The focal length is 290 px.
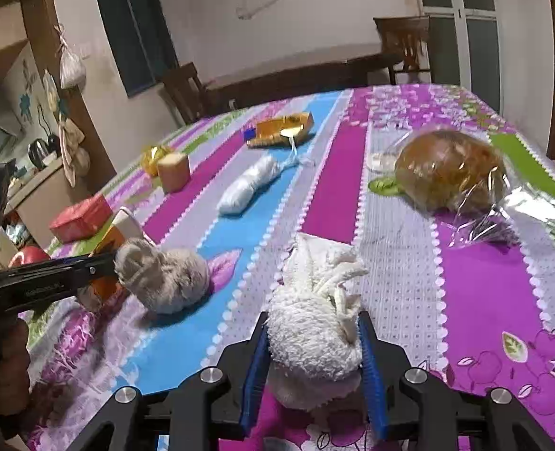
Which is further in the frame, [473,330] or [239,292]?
[239,292]

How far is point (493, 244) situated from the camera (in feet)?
0.517

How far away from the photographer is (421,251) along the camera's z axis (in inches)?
6.89

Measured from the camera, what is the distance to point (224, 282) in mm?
208

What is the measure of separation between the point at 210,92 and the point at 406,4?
1.627m

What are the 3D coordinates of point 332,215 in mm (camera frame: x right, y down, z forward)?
(44, -8, 234)

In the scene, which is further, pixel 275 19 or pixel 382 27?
pixel 275 19

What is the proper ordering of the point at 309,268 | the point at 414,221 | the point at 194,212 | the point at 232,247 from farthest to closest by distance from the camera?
the point at 194,212 > the point at 232,247 > the point at 414,221 > the point at 309,268

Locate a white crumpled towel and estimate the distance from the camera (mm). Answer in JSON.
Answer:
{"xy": [315, 331], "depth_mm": 95}

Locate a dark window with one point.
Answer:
(134, 22)

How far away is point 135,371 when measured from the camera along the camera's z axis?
0.533 ft

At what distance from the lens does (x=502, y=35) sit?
139.9 centimetres

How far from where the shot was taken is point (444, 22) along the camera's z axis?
1.586m

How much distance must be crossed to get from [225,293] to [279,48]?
238.6cm

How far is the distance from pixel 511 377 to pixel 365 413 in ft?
0.243

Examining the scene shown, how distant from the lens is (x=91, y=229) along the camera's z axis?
1.199 ft

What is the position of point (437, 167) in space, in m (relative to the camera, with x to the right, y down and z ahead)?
(0.117, -0.045, 0.191)

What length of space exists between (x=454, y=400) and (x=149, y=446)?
0.290ft

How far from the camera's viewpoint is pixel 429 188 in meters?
0.197
